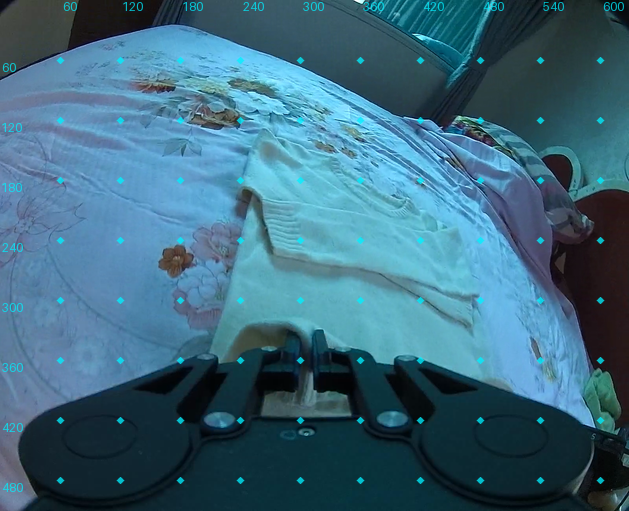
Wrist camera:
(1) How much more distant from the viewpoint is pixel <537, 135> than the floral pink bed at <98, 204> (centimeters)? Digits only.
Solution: 105.2
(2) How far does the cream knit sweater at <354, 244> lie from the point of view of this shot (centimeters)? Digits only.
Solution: 34.2
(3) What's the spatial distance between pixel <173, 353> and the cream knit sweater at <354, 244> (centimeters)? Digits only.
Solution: 23.4
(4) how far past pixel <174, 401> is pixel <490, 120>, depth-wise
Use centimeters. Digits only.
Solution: 159.1
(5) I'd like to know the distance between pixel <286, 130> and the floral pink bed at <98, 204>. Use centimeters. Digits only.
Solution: 35.6
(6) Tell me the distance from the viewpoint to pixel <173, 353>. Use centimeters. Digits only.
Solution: 18.2
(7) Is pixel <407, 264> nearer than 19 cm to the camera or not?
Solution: no
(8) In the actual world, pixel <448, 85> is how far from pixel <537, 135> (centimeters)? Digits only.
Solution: 68.9
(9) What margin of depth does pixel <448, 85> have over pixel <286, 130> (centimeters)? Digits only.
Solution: 104.6
